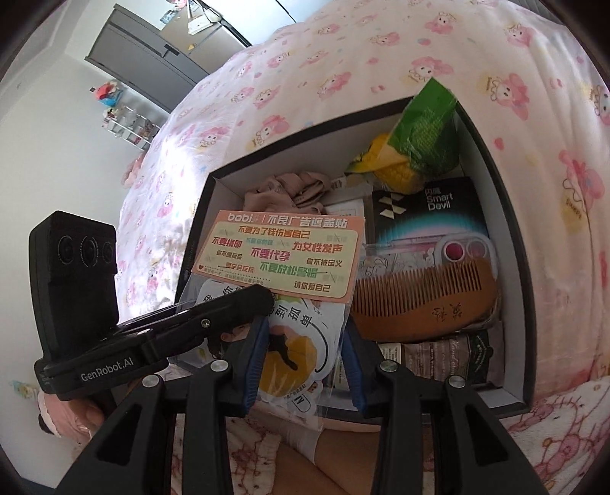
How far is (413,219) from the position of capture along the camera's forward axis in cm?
18.6

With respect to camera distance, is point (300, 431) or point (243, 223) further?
point (300, 431)

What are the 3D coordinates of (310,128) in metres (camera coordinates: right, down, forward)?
(0.007, -0.127, 0.202)

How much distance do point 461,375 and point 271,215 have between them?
0.547 ft

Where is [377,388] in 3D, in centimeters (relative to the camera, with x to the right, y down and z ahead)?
(2.6, 4.4, 7.0)

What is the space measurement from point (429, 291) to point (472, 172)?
11.5cm

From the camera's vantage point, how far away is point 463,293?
0.427 ft

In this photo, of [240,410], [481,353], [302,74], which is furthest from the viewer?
[302,74]

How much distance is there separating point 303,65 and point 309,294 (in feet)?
1.967

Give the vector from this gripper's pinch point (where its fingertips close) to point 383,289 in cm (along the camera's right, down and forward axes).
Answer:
(5.8, -1.5, 3.6)

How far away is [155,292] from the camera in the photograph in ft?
1.503

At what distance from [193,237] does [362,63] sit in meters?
0.433

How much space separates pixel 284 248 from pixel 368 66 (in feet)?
1.356

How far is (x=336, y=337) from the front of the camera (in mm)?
113

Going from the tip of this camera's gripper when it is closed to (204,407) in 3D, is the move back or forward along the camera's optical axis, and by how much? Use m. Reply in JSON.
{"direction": "back", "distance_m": 0.074}

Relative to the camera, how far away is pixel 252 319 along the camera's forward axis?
12.1 centimetres

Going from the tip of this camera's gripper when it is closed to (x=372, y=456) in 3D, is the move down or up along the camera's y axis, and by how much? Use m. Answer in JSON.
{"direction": "down", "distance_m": 0.154}

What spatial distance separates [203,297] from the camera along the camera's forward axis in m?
0.146

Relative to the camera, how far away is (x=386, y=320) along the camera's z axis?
0.503ft

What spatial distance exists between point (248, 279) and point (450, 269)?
13.9 centimetres

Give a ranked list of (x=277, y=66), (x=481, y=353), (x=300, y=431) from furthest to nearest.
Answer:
(x=277, y=66) > (x=300, y=431) > (x=481, y=353)

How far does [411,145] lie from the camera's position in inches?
5.78

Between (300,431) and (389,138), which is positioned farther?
(300,431)

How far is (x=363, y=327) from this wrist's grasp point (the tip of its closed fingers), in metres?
0.054

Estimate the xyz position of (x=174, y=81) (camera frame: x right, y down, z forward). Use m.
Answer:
(-1.340, -1.874, 1.651)

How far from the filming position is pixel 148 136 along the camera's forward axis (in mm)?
1819

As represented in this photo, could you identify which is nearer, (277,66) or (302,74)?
(302,74)
